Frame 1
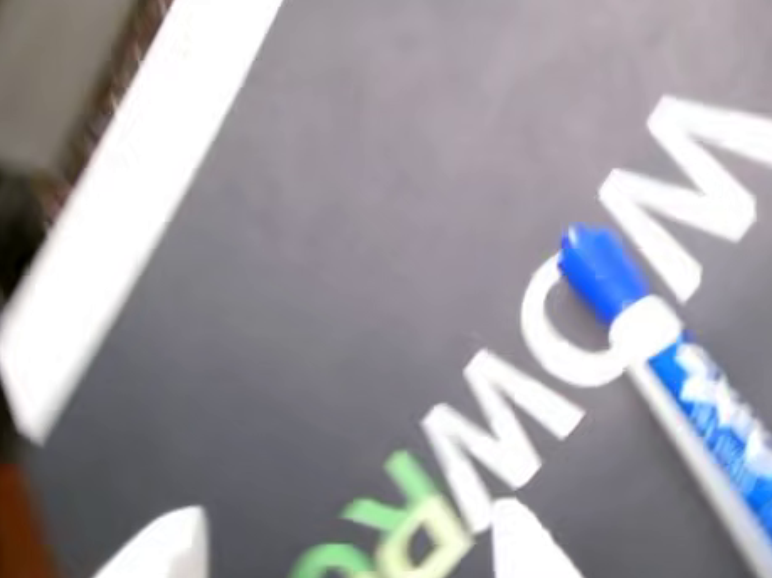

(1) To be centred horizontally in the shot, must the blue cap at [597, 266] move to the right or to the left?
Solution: left
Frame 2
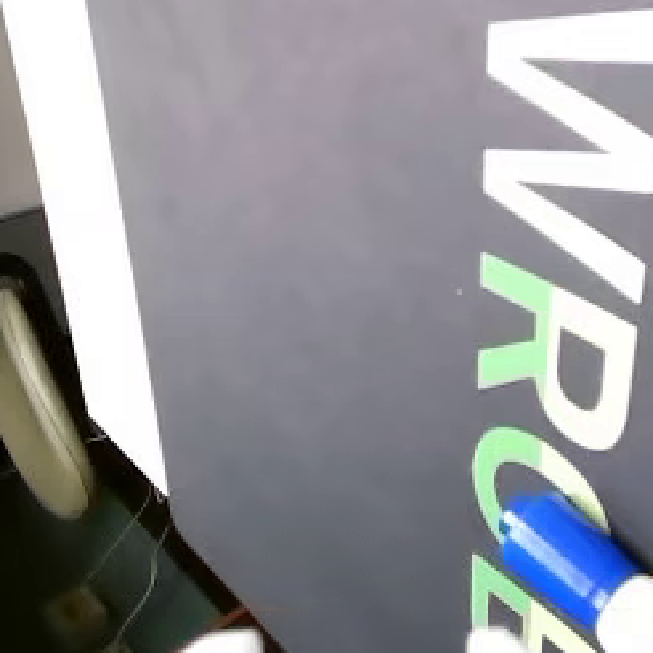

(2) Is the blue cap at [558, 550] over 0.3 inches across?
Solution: yep
